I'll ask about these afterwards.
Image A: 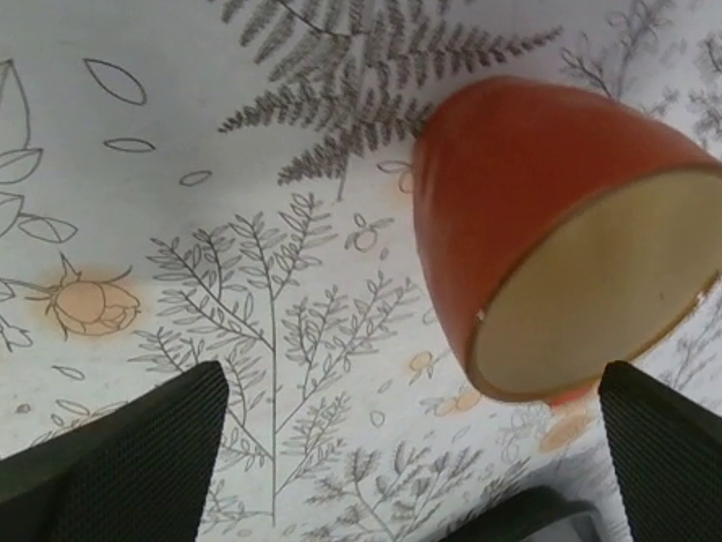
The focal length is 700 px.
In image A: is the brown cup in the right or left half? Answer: right
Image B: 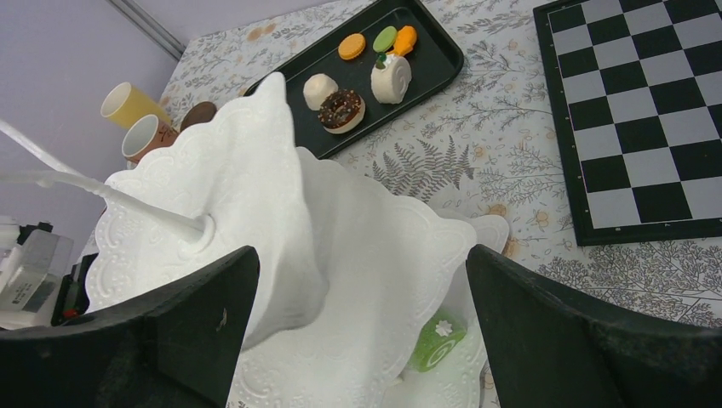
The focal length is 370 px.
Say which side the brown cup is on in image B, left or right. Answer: left
